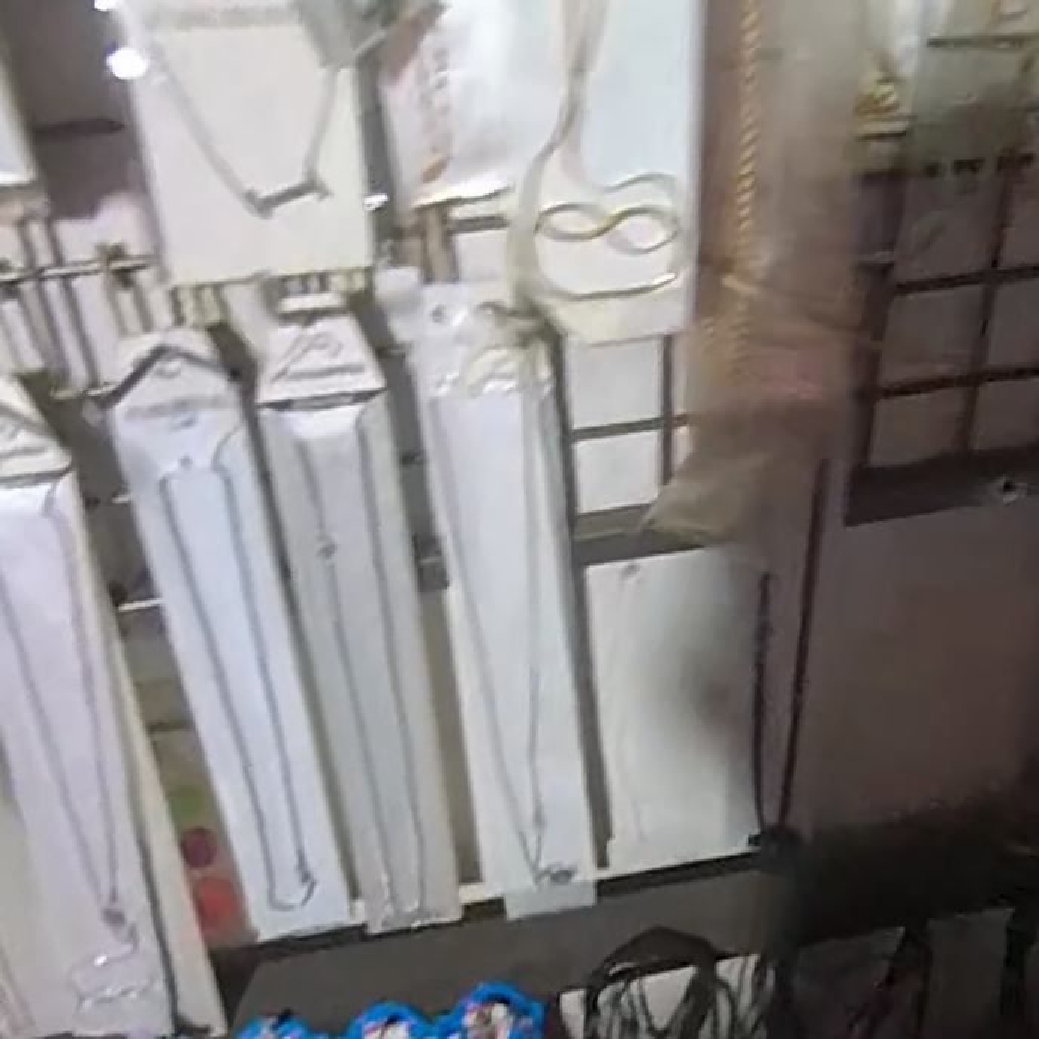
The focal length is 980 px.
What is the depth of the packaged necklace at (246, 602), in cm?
36.6
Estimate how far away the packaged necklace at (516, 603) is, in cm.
38.0
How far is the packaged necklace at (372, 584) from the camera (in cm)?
37.0
